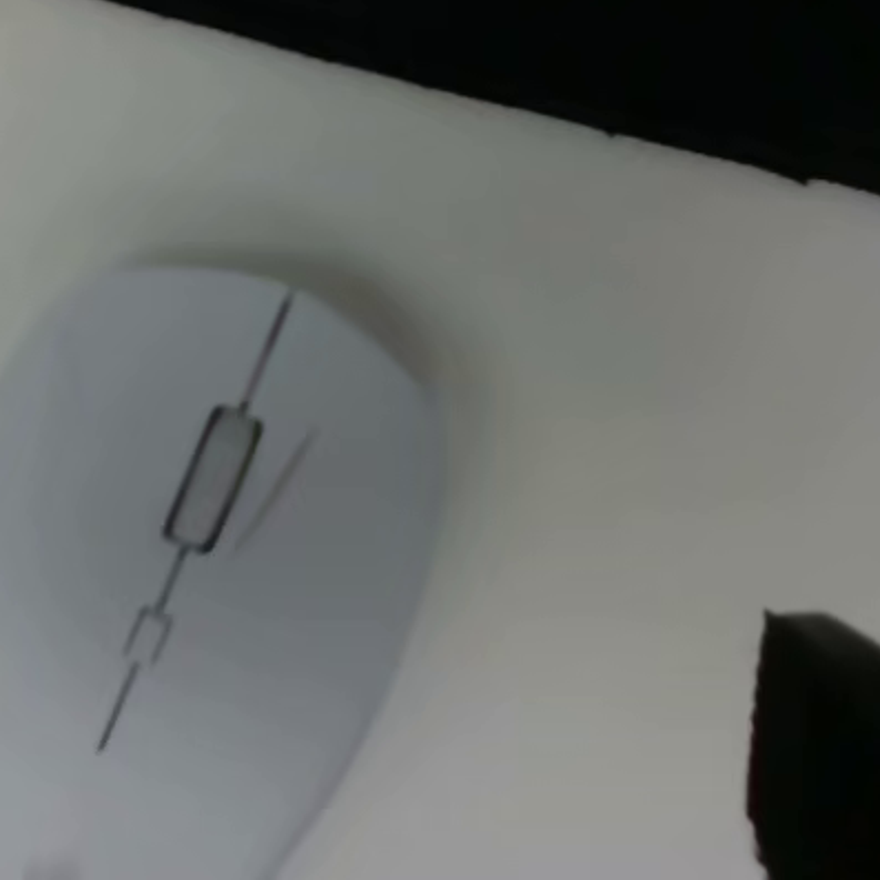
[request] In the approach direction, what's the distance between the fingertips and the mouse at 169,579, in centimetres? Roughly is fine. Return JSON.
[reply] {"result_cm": 7}
